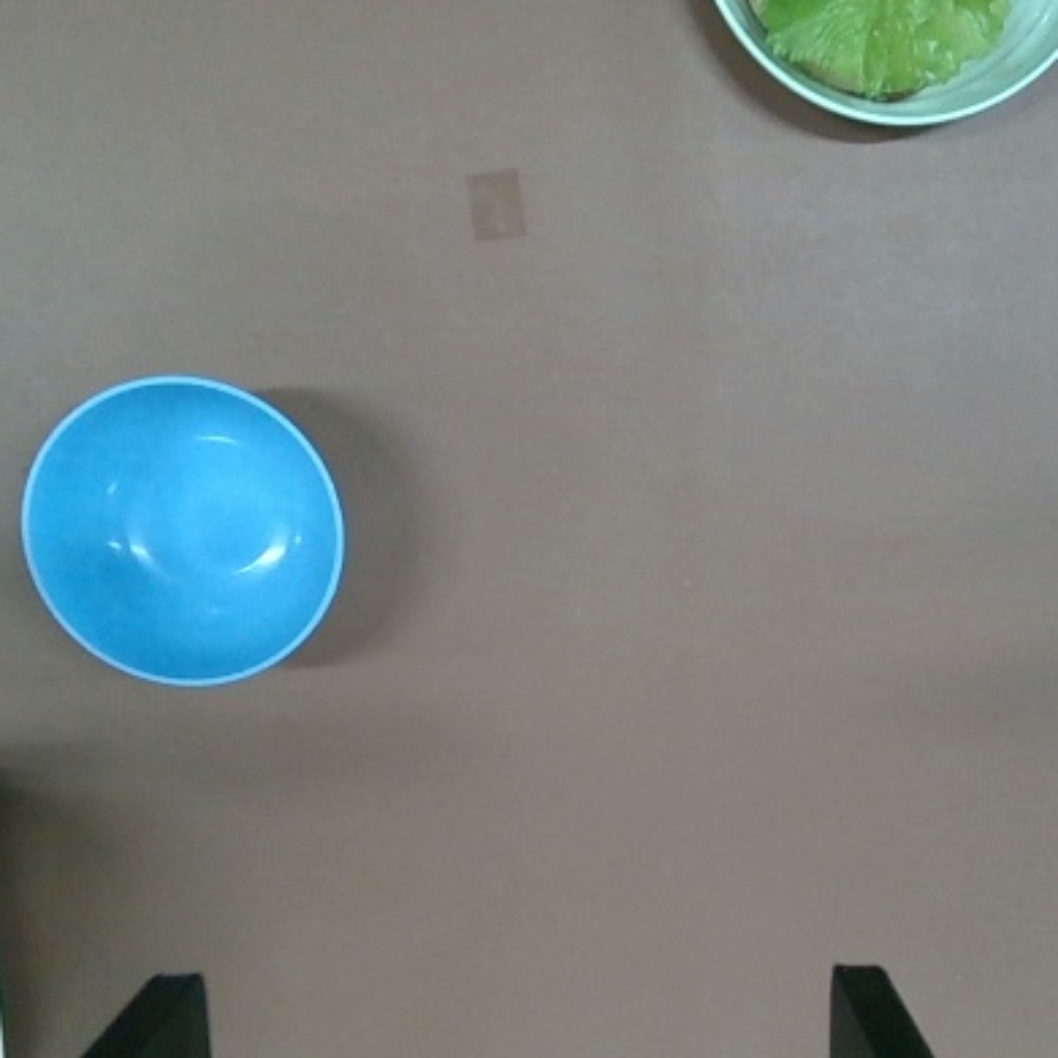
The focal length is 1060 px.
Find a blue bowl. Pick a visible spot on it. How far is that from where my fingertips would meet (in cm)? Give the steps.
Where the fingertips would meet: pixel (525, 989), depth ≈ 16.4 cm
Blue bowl: pixel (183, 511), depth ≈ 49.1 cm
Forward = object depth - fingertip depth = 49.1 - 16.4 = 32.7 cm
Right of the fingertips ≈ -18.1 cm
Down from the fingertips ≈ -10.0 cm
Total distance = √(forward² + right² + down²) = √(32.7² + (-18.1)² + (-10.0)²) = 38.7 cm
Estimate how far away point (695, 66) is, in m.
0.477
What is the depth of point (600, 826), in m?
0.551
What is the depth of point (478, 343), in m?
0.495
